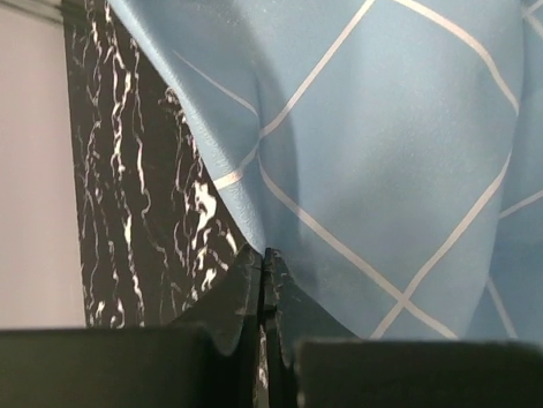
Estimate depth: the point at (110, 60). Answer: 51.9 cm
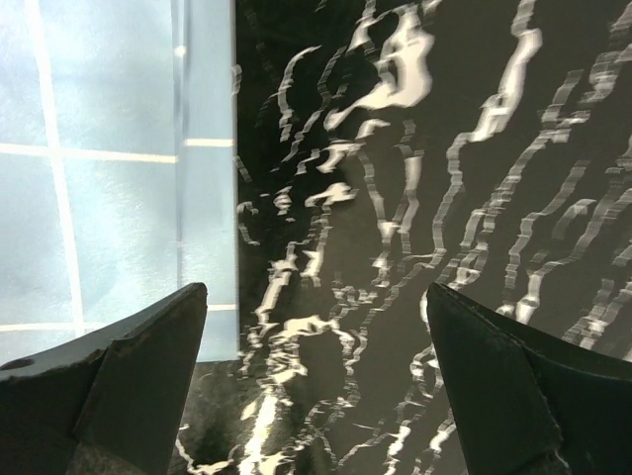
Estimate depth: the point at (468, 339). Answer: 10.8 cm
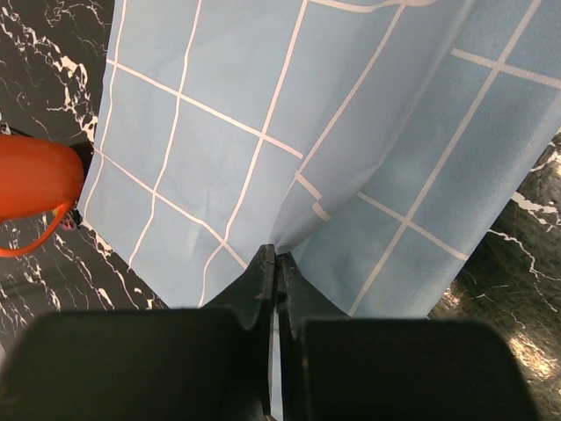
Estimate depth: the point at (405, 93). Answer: 17.0 cm
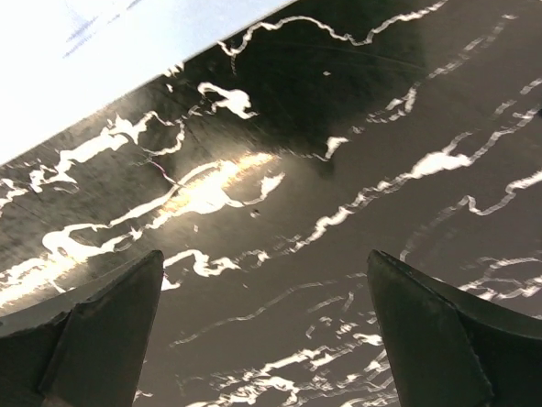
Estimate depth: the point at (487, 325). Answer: 7.1 cm
